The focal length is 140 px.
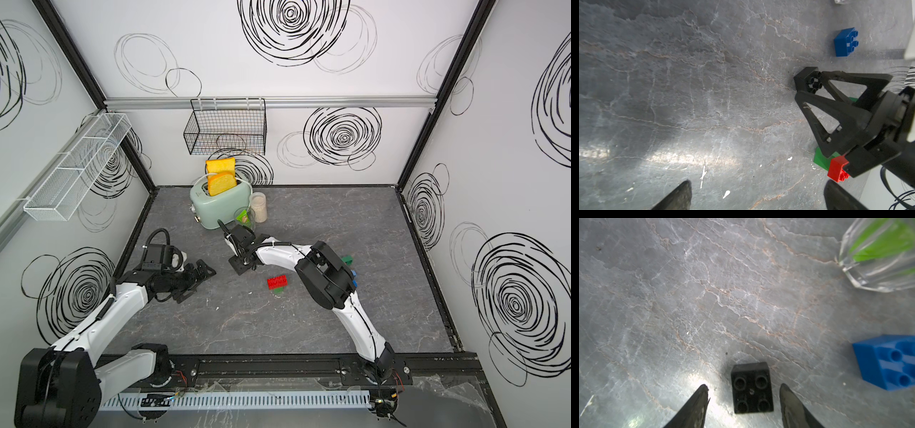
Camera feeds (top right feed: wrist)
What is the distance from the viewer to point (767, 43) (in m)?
0.159

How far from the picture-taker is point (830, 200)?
81 mm

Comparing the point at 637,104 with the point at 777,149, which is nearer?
the point at 637,104

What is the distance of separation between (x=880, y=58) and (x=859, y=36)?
0.168 metres

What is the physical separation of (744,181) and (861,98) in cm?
18.8

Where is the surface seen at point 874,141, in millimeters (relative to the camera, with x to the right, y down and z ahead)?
(115, 31, 114)

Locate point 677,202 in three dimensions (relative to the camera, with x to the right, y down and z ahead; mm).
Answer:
(-39, 52, 80)

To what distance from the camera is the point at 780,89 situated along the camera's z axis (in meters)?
0.185

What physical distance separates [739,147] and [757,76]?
0.083 metres

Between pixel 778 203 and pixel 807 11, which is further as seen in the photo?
pixel 778 203

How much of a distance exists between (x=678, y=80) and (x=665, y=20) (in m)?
0.042

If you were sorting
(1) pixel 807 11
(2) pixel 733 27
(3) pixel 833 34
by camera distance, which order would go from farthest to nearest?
(3) pixel 833 34 > (1) pixel 807 11 > (2) pixel 733 27

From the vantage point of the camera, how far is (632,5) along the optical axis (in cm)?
9.9

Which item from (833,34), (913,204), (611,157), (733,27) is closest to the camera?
(611,157)

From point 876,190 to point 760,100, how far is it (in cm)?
80.3

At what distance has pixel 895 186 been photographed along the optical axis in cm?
53.9

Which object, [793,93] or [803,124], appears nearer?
[793,93]

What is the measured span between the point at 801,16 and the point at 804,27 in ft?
0.046

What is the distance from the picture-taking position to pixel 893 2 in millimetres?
324

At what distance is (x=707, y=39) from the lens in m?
0.126

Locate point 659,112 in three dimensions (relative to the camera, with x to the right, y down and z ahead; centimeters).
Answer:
(-7.2, 0.6, 11.9)

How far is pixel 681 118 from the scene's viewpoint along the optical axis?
128mm

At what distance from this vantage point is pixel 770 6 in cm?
15.1
